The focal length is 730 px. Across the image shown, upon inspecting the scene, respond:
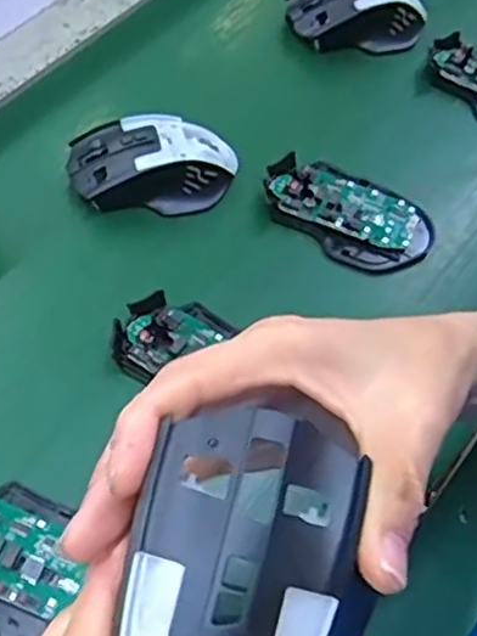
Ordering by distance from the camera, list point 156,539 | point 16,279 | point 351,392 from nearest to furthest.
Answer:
point 156,539 < point 351,392 < point 16,279

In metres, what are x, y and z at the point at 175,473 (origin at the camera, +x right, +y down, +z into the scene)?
(-0.017, 0.042, 0.193)

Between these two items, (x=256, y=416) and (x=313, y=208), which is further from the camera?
(x=313, y=208)

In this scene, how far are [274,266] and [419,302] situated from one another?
0.10 metres

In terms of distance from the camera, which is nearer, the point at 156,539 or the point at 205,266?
the point at 156,539

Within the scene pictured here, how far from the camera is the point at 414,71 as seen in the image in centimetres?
62.1

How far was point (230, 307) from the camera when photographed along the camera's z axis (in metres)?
0.50

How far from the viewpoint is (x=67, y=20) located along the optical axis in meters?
0.61

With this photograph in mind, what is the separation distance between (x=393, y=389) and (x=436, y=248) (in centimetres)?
30.2

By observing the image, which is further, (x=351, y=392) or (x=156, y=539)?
(x=351, y=392)

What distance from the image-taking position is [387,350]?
24.1 cm

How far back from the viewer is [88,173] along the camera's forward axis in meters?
0.49

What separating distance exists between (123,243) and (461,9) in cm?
45.1

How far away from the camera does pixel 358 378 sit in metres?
0.23

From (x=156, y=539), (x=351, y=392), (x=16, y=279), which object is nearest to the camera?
(x=156, y=539)

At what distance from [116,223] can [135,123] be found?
2.68 inches

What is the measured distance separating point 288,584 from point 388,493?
0.04 meters

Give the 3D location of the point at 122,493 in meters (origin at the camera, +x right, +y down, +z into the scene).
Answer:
(-0.030, 0.045, 0.183)

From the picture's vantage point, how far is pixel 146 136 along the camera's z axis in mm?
492

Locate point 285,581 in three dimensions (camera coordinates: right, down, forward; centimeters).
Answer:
(1.2, 6.7, 18.3)

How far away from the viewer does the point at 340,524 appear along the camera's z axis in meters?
0.19

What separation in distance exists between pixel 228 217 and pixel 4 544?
0.865ft

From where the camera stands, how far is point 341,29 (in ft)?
1.99
